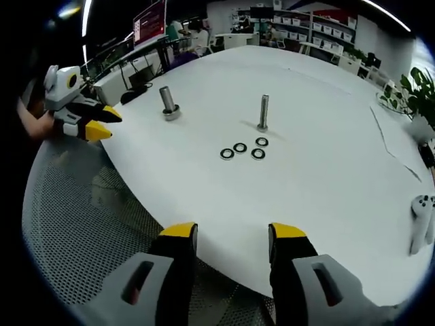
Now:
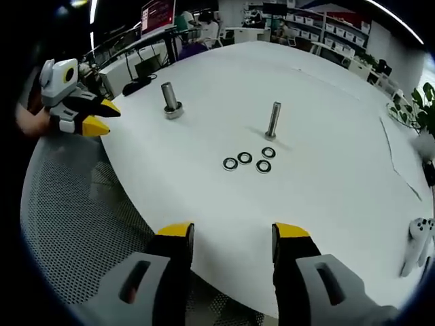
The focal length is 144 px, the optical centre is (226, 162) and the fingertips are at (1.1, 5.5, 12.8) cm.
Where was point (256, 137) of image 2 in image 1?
[249, 129]
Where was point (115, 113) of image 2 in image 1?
[117, 119]
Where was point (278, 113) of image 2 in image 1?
[267, 105]
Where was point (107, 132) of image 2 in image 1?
[109, 136]
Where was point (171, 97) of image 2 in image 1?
[169, 100]
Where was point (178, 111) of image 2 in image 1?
[175, 113]
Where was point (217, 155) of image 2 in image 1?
[214, 147]
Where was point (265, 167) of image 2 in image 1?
[259, 154]
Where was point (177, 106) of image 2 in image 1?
[175, 108]
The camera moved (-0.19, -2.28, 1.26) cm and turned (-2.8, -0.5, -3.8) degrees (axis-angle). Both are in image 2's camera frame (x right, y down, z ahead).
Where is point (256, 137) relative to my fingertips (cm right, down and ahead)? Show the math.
Same point in image 1: (249, 129)
Lens distortion: small
Corrected for the turn = (249, 129) rotated by (2.8, 0.5, 3.8) degrees = (253, 123)
Disparity in y = 123 - 137 = -14 px
Pixels from centre = 123 - 162 = -39 px
Depth = (focal length · move down - pixels from centre · move ahead) / disparity = (144 · (-2.28) - (-39) · 1.26) / (-14) = (-328.32 - (-49.14)) / (-14) = -279.18 / (-14) = 19.9 cm
Right of the camera = (x - centre x) · depth / focal length = (256 - 226) · 19.9 / 144 = 4.1 cm
Down from the camera = (y - centre y) · depth / focal length = (137 - 162) · 19.9 / 144 = -3.5 cm
From the fingertips = (right, down, depth) - fingertips = (4.1, -3.5, 19.9) - (1.1, 5.5, 12.8) = (3.0, -9.0, 7.1) cm
Between the fingers? no
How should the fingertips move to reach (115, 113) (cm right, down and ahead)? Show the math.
Same point in image 1: (117, 119)
Lens distortion: too large to triangulate
Depth ≈ 19.0 cm
Right of the camera ≈ -19.9 cm
Down from the camera ≈ -8.7 cm
From the fingertips = (right, down, depth) - fingertips = (-19.9, -8.7, 19.0) - (1.1, 5.5, 12.8) = (-21.0, -14.2, 6.2) cm
Between the fingers? no
